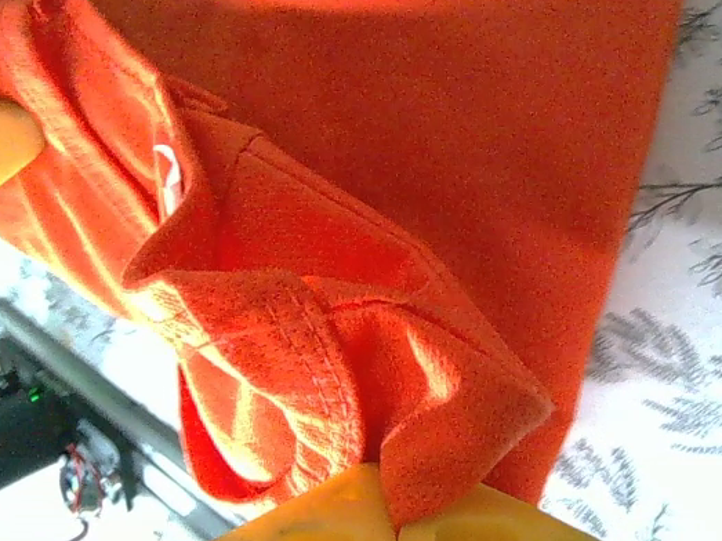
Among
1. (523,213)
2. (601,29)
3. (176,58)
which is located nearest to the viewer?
(601,29)

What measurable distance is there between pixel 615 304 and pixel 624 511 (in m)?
0.066

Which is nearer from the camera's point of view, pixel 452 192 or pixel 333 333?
pixel 333 333

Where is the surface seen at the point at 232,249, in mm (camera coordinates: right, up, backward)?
(-31, 5, -132)

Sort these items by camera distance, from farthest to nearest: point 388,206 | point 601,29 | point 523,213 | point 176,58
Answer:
point 176,58, point 388,206, point 523,213, point 601,29

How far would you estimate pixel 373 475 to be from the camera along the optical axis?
84 millimetres

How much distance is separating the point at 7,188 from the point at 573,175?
0.585 feet

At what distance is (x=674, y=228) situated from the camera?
127 mm

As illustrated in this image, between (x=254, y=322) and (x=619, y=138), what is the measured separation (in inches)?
3.76

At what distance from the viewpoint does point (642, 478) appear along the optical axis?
0.486 feet

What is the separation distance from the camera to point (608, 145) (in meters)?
0.127

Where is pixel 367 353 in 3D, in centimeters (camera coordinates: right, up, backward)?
(0.1, -1.4, -8.8)

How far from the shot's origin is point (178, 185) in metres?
0.132

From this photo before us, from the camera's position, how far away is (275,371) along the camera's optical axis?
89 mm

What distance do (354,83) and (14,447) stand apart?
38.0cm

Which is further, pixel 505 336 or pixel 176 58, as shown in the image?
pixel 176 58

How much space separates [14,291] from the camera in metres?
0.429

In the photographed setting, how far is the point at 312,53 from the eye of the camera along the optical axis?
169 mm

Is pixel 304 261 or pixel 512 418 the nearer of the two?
pixel 512 418

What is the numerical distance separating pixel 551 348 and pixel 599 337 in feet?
0.045

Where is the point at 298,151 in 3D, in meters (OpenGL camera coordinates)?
(-0.020, 0.039, -0.180)

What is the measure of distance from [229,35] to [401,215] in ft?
0.293

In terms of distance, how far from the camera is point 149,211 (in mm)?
155
